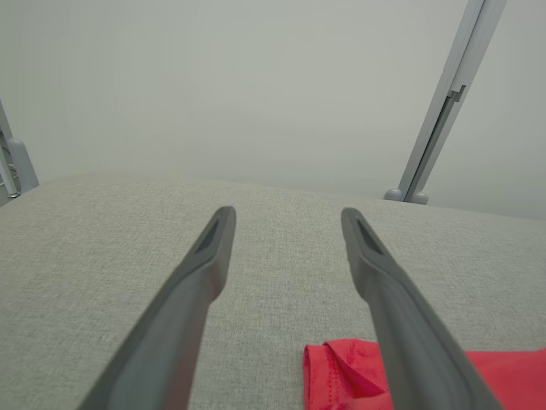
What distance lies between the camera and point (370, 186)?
68.5 centimetres

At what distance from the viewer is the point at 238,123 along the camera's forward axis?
64.0 centimetres

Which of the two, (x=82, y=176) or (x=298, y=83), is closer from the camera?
(x=82, y=176)

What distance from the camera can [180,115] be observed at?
0.649 meters

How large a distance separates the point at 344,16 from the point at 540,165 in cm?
58.5

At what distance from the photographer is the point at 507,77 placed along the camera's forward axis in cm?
51.4

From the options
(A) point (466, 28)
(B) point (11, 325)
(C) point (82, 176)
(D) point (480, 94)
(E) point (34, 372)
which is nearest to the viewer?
(E) point (34, 372)

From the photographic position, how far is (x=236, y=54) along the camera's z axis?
22.16 inches

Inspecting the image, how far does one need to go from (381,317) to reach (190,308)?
47mm

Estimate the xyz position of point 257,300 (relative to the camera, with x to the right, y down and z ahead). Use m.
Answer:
(-0.012, 0.076, 0.225)

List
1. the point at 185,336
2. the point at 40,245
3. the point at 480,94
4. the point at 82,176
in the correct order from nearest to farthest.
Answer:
the point at 185,336 < the point at 40,245 < the point at 82,176 < the point at 480,94

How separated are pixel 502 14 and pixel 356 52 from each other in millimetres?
279

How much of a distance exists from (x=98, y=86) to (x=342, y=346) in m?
0.726

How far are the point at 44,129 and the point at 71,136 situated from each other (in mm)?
74

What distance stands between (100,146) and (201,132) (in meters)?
0.271

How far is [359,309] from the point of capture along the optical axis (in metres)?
0.223

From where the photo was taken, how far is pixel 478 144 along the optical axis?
0.597 m

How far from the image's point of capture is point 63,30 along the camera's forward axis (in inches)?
22.85

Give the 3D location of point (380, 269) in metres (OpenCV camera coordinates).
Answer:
(0.029, 0.017, 0.073)

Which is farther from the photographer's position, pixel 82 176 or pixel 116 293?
pixel 82 176

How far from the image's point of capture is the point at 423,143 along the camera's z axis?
615 mm

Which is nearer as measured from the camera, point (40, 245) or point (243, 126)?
point (40, 245)

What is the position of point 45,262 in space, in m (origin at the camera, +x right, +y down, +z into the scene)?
(-0.195, 0.050, 0.251)
